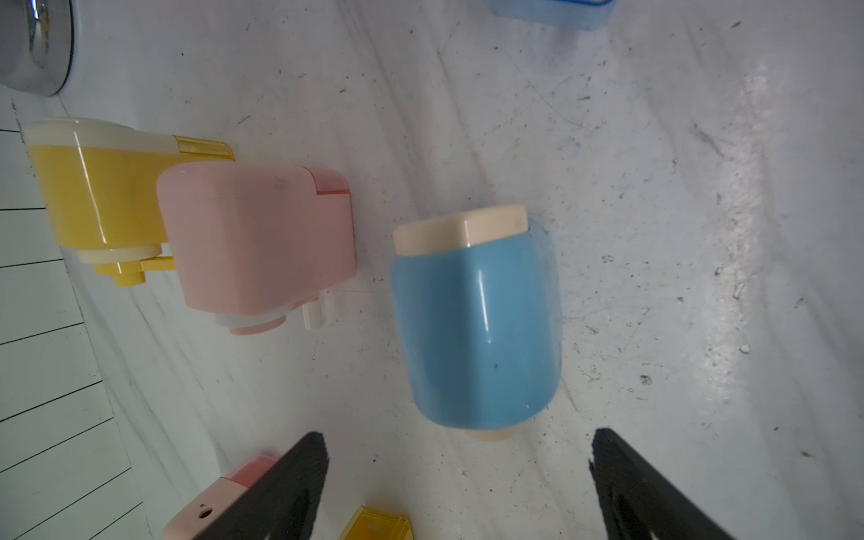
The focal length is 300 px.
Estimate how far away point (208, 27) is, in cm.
19.1
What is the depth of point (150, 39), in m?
0.21
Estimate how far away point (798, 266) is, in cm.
12.3
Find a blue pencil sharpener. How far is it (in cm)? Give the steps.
Pixel: (471, 321)
Edges: (456, 213), (500, 428)
Size in the image = sqrt((500 - 456)^2 + (428 - 213)^2) = 219 px
Real size ≈ 6.3 cm
Distance from the camera = focal length * real size / size in the image = 300 * 6.3 / 219 = 8.6 cm
